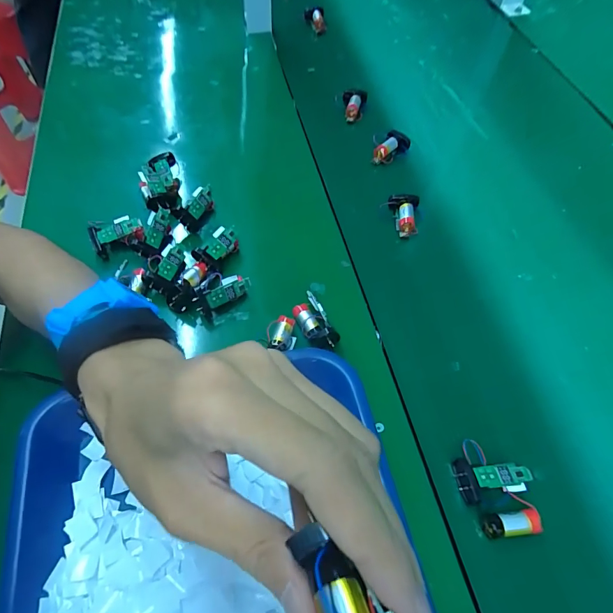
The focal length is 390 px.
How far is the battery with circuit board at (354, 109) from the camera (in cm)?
54.0
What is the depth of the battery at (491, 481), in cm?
29.3
